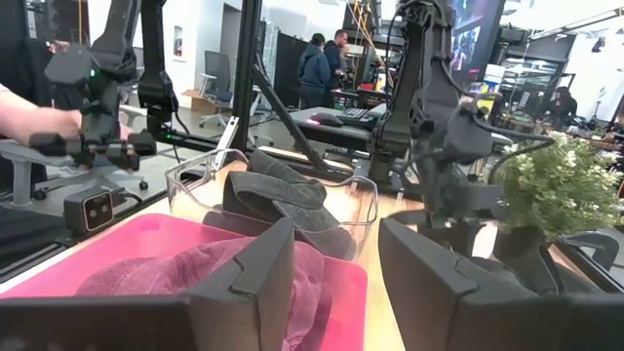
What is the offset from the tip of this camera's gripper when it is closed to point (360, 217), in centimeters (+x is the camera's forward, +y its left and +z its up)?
(50.2, -9.0, -6.1)

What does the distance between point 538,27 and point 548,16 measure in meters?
0.17

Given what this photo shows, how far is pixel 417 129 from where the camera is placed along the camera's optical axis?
48.5cm

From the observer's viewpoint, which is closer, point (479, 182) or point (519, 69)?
point (479, 182)

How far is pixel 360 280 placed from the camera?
310 millimetres

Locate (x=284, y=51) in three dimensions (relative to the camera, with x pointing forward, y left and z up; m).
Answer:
(4.386, 0.335, 1.753)

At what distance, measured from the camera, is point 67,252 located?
383 millimetres

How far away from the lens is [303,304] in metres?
0.27

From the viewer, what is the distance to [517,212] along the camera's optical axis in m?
0.41

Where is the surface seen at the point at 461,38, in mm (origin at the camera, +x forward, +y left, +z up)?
(1071, -526, 474)

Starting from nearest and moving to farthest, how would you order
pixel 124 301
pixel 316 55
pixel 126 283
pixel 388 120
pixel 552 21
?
pixel 124 301 < pixel 126 283 < pixel 388 120 < pixel 316 55 < pixel 552 21

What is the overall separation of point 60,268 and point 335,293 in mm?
250

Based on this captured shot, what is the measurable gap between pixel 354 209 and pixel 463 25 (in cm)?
83.7

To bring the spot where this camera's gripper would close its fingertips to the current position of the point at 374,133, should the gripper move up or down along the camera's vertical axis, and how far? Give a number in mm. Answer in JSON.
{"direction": "up", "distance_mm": 122}

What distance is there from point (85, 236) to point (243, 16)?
55.5cm

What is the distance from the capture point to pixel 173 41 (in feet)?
16.41

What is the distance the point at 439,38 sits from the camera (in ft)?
1.73

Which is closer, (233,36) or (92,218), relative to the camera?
(92,218)

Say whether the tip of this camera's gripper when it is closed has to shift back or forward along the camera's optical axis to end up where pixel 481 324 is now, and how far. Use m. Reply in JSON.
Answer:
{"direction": "back", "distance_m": 0.055}

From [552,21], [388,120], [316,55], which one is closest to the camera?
[388,120]

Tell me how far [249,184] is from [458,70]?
1.01 metres

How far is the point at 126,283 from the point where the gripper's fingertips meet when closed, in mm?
236

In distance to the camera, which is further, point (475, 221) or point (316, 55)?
point (316, 55)

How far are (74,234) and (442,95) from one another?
563 mm

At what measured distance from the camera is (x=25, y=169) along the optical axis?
34.66 inches

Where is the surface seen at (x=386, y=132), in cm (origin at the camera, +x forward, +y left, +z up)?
(70.6, -17.5, 10.0)

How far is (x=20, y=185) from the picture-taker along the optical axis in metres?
0.90
